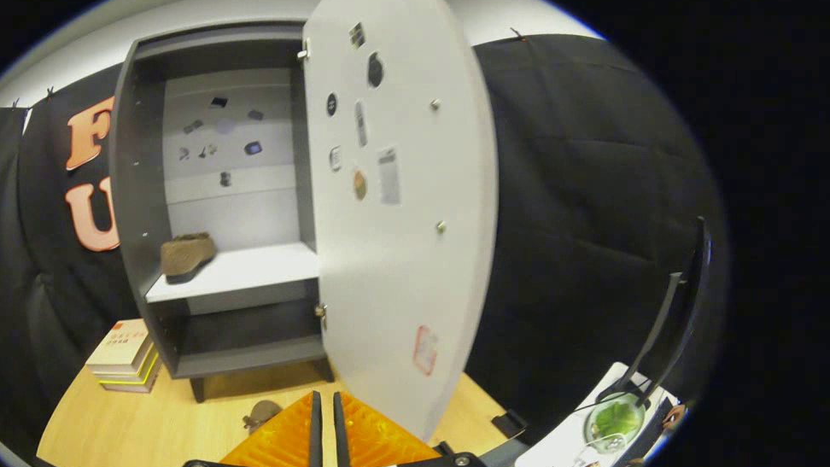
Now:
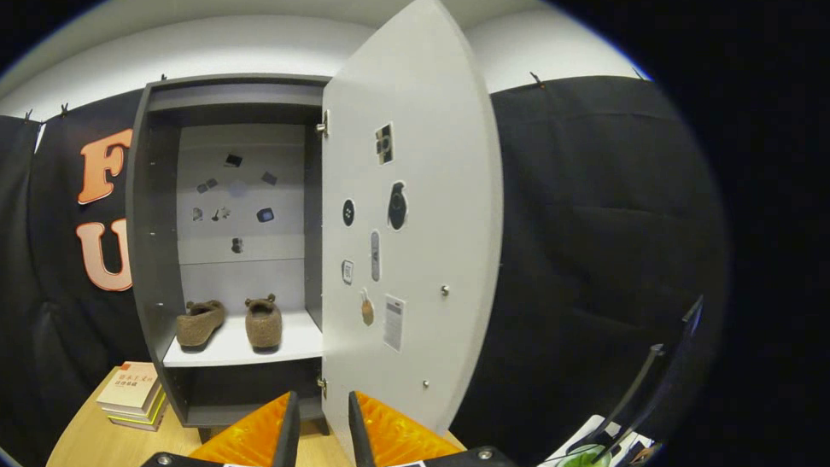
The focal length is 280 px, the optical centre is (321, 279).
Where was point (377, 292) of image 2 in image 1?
[366, 157]
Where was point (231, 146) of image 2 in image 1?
[216, 90]
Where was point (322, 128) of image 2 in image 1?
[303, 54]
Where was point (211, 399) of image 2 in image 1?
[202, 346]
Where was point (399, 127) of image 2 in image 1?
[369, 17]
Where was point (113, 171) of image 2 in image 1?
[100, 134]
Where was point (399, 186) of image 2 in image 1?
[374, 55]
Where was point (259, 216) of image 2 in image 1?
[246, 149]
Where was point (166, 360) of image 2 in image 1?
[150, 295]
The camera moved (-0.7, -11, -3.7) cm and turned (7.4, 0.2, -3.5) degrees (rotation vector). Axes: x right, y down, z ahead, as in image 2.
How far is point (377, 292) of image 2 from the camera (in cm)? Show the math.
In image 1: (366, 157)
Lens distortion: too large to triangulate
Depth by eye: about 28.9 cm
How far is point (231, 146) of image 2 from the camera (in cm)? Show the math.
In image 1: (216, 90)
Lens distortion: too large to triangulate
Depth by eye: about 64.0 cm
